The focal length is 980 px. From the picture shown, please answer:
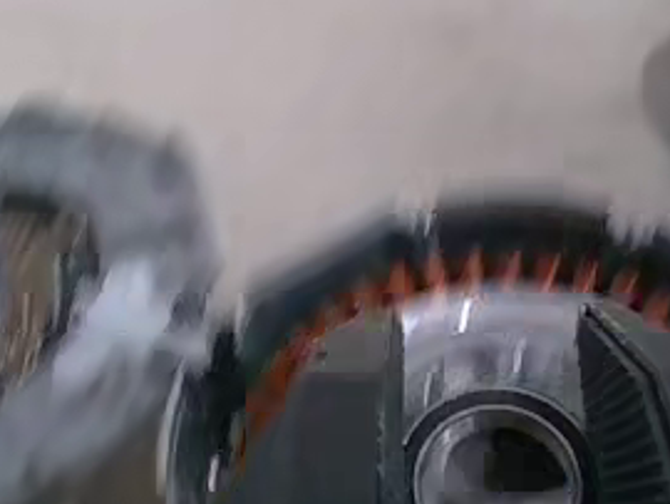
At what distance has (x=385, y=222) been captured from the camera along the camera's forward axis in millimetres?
154

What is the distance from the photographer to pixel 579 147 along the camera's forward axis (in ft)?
0.72

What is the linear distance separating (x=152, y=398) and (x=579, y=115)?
0.13 metres

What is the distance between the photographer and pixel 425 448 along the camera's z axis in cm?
12.5

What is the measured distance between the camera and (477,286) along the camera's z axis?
14.6cm

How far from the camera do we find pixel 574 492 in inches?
4.59

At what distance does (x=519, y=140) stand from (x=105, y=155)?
3.67 inches

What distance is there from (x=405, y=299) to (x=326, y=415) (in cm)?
7.2

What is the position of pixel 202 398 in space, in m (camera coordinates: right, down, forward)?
(-0.018, 0.020, 0.137)

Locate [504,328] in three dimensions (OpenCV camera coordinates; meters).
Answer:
(0.025, 0.011, 0.139)

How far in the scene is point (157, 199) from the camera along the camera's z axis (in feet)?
0.55

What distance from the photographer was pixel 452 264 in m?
0.15

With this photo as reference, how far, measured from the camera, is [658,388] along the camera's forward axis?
7.5 centimetres

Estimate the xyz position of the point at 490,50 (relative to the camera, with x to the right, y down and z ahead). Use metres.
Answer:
(0.040, -0.051, 0.246)

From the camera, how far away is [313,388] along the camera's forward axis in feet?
0.26

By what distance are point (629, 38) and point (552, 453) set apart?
15.6 cm
